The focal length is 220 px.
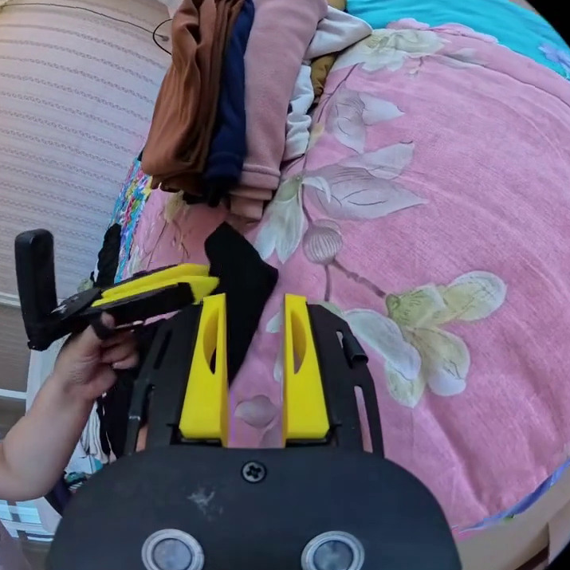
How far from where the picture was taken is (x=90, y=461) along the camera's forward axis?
0.81 meters

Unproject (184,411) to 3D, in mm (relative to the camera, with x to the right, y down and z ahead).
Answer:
(-31, 40, 58)

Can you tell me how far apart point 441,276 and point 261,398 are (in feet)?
0.57

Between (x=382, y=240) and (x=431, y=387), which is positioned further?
(x=382, y=240)

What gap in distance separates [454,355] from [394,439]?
0.213 ft

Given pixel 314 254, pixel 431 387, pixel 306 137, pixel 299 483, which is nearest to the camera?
pixel 299 483

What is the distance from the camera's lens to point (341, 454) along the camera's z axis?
0.05m

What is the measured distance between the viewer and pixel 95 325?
0.14 m

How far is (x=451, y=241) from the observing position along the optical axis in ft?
0.38

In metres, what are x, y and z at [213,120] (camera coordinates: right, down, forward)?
(-0.066, -0.164, 0.182)

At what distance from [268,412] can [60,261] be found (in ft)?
7.75

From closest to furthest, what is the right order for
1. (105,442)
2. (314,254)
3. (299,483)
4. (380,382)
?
(299,483) → (380,382) → (314,254) → (105,442)

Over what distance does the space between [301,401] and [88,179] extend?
2.06 meters

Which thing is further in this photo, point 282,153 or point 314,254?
point 282,153

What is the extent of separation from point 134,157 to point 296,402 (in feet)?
6.55

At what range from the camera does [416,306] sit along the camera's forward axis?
4.93 inches

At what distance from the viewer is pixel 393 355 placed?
129 millimetres

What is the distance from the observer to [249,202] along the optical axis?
23.2cm

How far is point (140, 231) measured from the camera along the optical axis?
0.58 m

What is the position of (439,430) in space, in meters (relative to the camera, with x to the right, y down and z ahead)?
(0.095, 0.083, 0.099)

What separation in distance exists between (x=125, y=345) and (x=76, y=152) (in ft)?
6.21

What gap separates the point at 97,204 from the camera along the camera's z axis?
1366 millimetres

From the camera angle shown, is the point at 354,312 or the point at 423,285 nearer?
the point at 423,285
